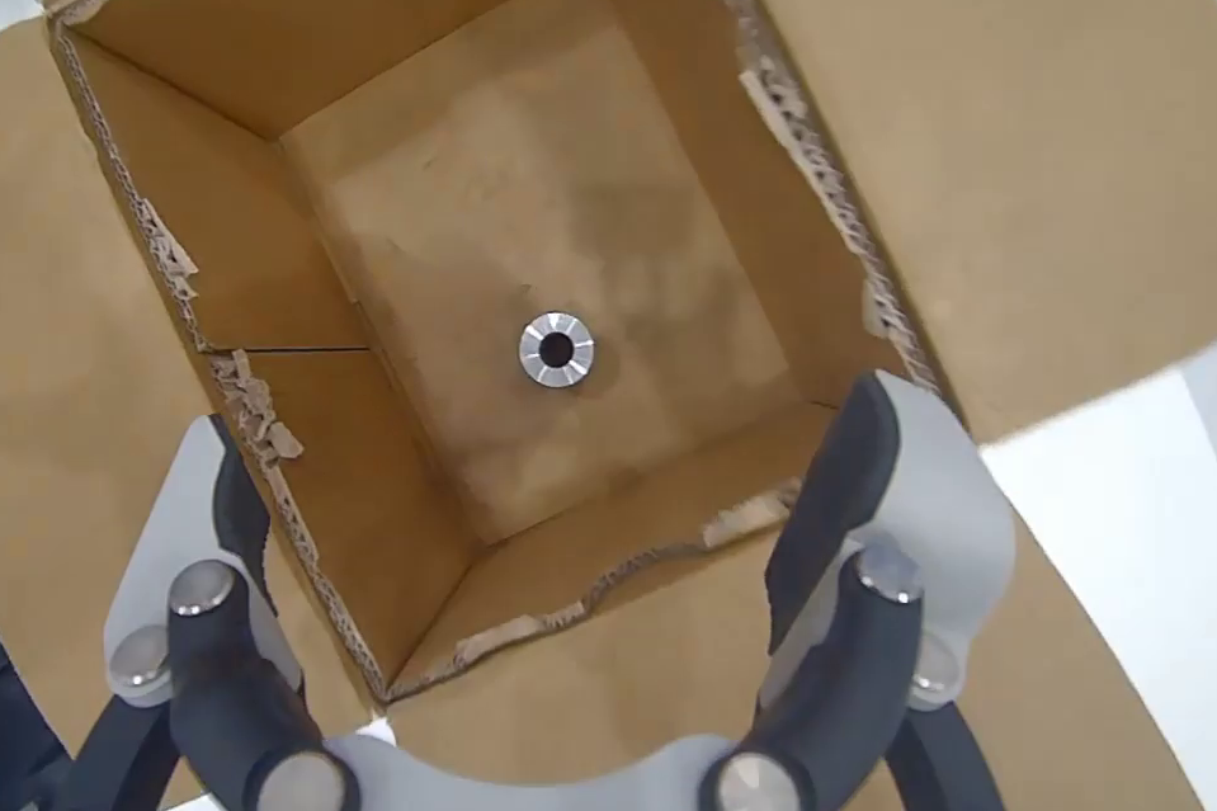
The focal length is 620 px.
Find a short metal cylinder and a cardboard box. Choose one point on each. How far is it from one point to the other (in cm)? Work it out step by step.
Short metal cylinder: at (556, 347), depth: about 32.4 cm
Cardboard box: at (793, 34), depth: about 19.8 cm
Gap in the image plane: about 13.2 cm
Depth gap = 32.4 - 19.8 = 12.6 cm
Straight-line distance = sqrt(gap in the image plane^2 + depth gap^2) = sqrt(13.2^2 + 12.6^2) = 18.2 cm
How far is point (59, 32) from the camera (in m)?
0.23
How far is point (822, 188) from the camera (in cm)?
20.1
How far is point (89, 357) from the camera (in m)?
0.22
